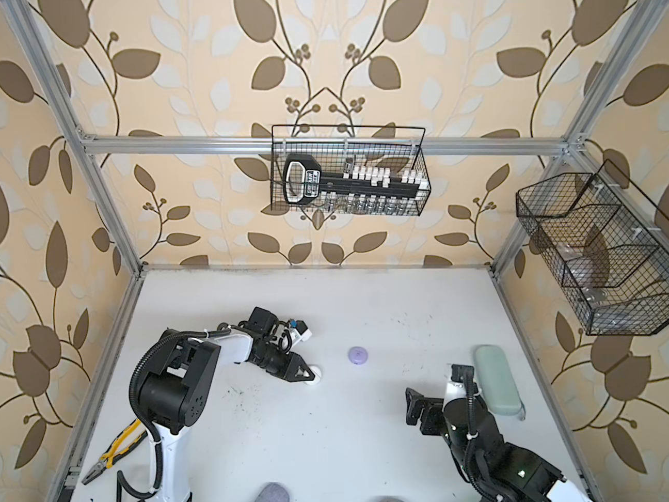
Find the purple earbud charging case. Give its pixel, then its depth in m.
(357, 355), 1.000 m
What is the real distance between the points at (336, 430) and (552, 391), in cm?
59.6
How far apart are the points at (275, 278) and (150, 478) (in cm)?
72.2
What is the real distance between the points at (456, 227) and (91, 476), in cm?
114.5
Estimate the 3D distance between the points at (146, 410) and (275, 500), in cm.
36.3
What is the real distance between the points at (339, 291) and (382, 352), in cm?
28.1
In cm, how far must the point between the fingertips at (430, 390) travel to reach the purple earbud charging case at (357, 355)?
24.3
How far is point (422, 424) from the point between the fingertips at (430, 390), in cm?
11.0
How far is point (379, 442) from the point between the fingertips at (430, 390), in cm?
18.9
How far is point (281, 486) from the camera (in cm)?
81.4
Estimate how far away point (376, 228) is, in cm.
115.0
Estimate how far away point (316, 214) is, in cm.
110.7
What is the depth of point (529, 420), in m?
0.902
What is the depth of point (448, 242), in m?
1.185
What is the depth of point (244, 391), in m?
0.957
